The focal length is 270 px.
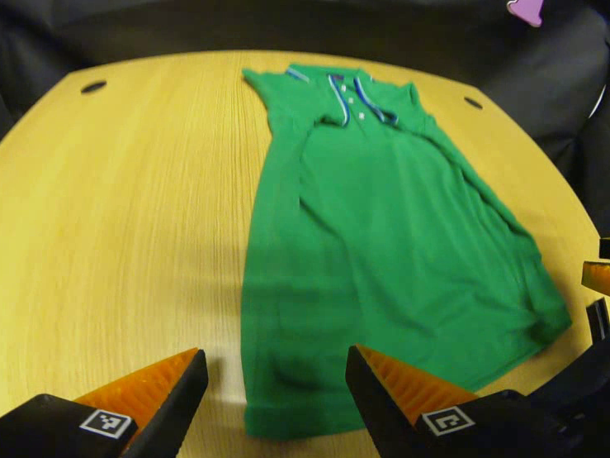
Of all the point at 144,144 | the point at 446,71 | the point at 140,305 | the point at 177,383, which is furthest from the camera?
the point at 446,71

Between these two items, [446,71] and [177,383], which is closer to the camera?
[177,383]

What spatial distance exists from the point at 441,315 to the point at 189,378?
17.7 centimetres

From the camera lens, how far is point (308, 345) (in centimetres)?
15.3

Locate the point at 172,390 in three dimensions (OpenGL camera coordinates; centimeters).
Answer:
(-5.0, -7.4, -7.7)

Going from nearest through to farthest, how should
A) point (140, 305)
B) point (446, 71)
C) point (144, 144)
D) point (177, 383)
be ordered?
point (177, 383) → point (140, 305) → point (144, 144) → point (446, 71)

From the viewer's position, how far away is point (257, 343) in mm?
150

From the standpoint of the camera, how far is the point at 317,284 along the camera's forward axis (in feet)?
0.584

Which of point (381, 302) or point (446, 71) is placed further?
point (446, 71)

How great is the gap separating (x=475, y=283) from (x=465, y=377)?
9.3 cm

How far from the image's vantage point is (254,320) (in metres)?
0.158

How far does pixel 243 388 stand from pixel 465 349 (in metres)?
0.169

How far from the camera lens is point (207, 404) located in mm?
123

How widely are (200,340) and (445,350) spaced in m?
0.176

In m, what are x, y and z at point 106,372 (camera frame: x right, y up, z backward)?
(-0.130, -0.114, -0.115)

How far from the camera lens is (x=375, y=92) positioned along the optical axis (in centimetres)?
34.1

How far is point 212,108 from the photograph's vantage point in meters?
0.266

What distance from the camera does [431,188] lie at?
0.806 ft

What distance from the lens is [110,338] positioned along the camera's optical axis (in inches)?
5.10

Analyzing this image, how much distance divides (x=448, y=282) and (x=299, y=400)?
0.497ft

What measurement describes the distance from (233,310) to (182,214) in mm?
93

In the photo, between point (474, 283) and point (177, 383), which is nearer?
point (177, 383)

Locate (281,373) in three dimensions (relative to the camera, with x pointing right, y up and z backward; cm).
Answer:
(-1.2, -10.2, -14.1)
